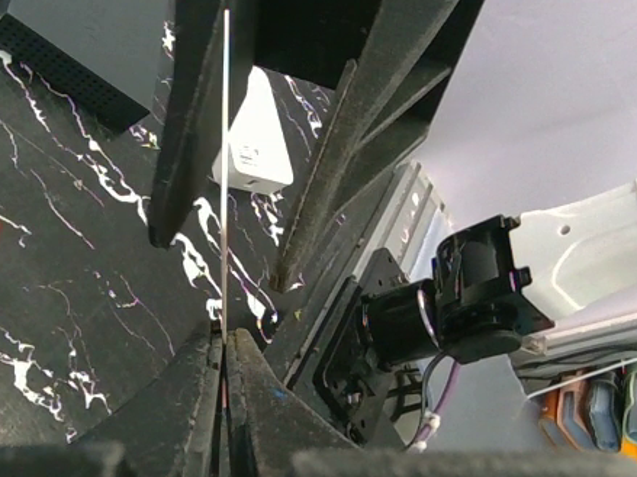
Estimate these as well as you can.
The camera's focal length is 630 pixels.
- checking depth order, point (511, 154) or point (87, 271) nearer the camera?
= point (87, 271)
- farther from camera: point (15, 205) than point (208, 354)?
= Yep
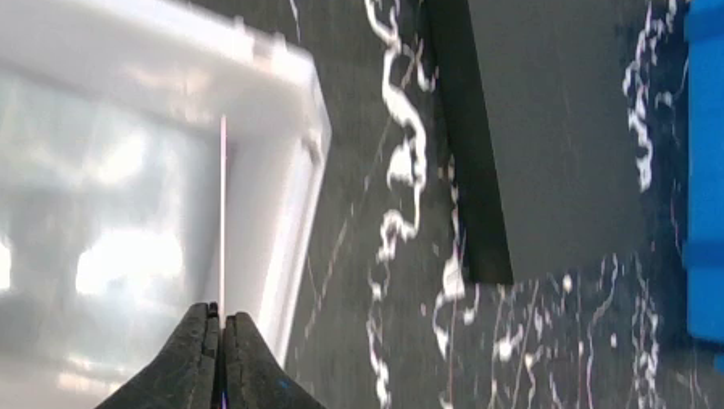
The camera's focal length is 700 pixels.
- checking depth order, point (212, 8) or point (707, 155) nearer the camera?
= point (212, 8)
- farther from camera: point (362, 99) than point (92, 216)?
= Yep
